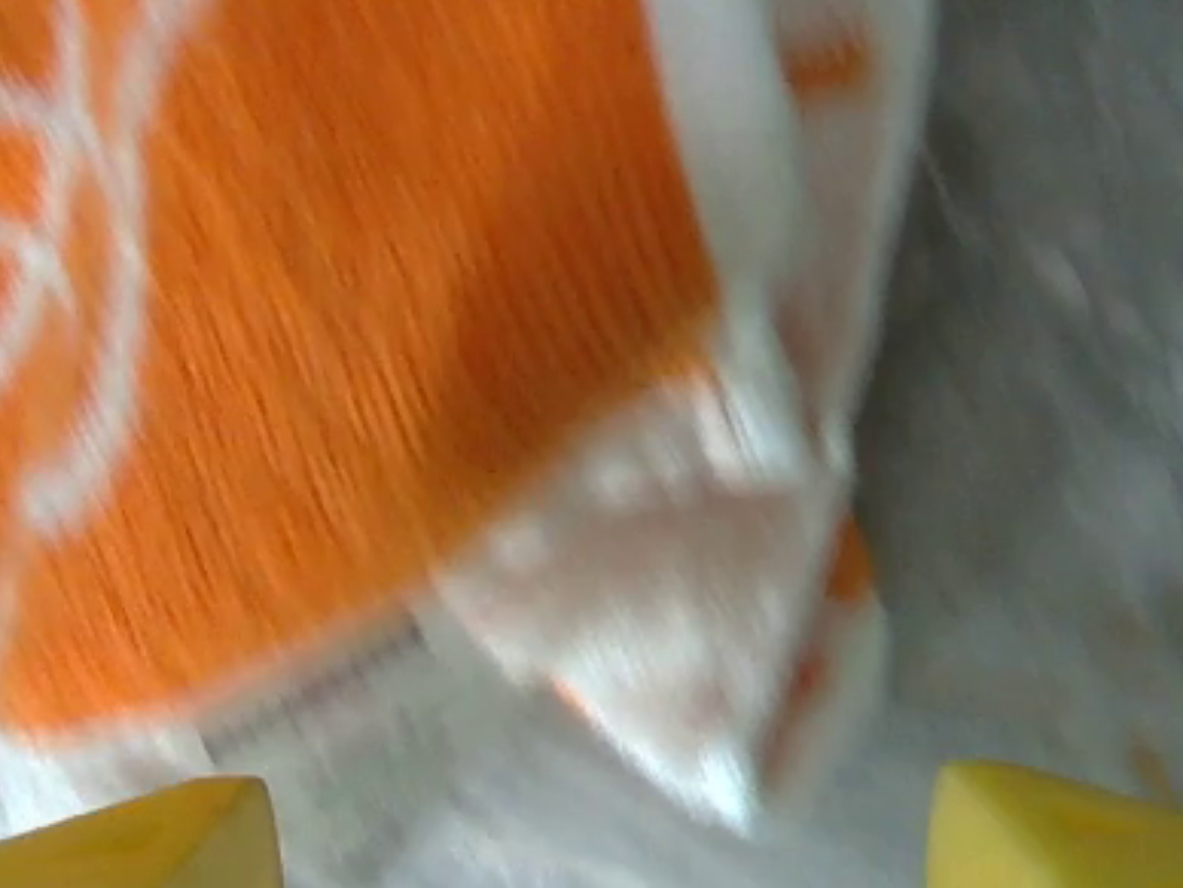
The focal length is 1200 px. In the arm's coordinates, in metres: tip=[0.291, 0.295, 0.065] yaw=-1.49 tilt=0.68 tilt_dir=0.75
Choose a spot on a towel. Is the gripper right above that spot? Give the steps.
Towel: pixel (224, 254)
Where the gripper would land: (735, 744)
Error right in the image ≈ -0.029 m
Error up in the image ≈ 0.048 m
Image right, in the arm's axes = (cos(yaw), sin(yaw)) = (cos(-1.49), sin(-1.49)) = (0.081, -0.997)
Image up, in the arm's axes = (-sin(yaw), cos(yaw)) = (0.997, 0.081)
Move = error right × image right + error up × image up = -0.029 × (0.081, -0.997) + 0.048 × (0.997, 0.081) = (0.046, 0.033) m
Goal = tip + move = (0.291, 0.295) + (0.046, 0.033) = (0.337, 0.328) m
Distance to move = √(0.046² + 0.033²) = 0.057 m
Lined up (within 0.02 m)? 0.057 ≥ 0.02, so no
